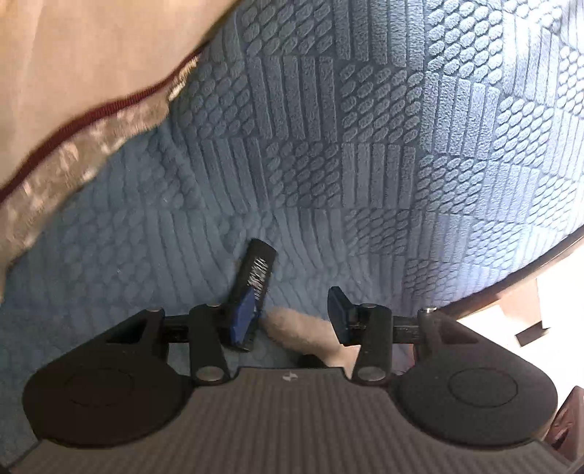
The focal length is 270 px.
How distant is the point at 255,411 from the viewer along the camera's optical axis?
0.158ft

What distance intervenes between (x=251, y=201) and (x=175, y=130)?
0.084 m

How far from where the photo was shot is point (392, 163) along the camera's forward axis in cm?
19.6

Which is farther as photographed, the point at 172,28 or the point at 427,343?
the point at 172,28

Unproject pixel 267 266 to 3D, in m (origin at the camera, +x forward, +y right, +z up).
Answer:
(0.203, -0.018, -0.026)

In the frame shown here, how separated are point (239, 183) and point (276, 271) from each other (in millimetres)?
74

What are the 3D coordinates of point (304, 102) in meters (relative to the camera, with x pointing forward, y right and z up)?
(0.174, 0.009, 0.089)

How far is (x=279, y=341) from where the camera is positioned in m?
0.177

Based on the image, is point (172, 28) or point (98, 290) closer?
point (172, 28)

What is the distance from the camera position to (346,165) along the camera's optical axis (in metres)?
0.199

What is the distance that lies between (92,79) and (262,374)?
0.124 metres

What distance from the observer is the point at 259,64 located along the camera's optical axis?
0.156m

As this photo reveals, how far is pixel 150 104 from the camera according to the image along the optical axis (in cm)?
14.6

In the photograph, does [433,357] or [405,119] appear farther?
[405,119]

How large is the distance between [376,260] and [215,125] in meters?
0.196

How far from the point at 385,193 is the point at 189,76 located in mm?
179

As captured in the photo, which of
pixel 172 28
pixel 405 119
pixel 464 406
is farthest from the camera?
pixel 405 119

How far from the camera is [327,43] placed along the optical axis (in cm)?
14.3

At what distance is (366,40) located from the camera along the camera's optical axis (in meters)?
0.137

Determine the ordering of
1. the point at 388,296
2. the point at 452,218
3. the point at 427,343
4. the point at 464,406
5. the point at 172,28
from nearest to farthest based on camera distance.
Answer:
the point at 464,406
the point at 427,343
the point at 172,28
the point at 452,218
the point at 388,296

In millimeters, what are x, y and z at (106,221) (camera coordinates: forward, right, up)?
(140, -113, 6)

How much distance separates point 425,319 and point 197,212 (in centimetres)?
15.9

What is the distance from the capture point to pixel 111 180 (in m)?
0.150
